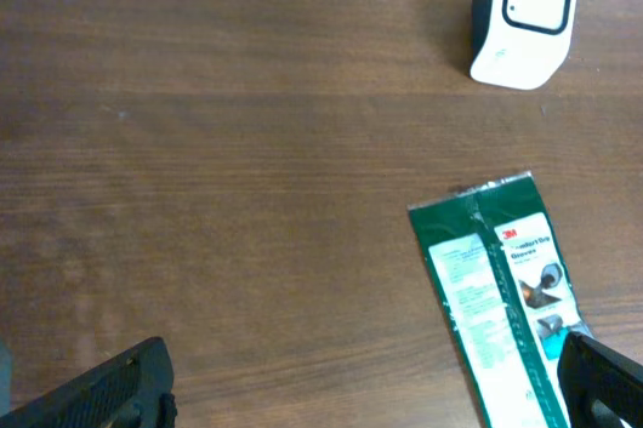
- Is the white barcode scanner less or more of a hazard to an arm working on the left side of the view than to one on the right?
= less
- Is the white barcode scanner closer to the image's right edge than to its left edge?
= yes
